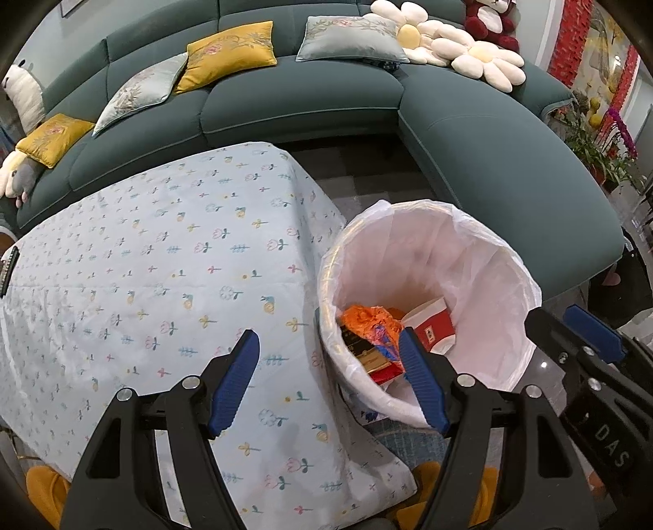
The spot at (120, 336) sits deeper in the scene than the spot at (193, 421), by 17.2 cm.
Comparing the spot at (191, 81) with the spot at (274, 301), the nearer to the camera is the spot at (274, 301).
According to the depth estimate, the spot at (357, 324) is 32.8 cm from the camera.
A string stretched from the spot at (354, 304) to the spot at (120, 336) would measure 35.4 cm.
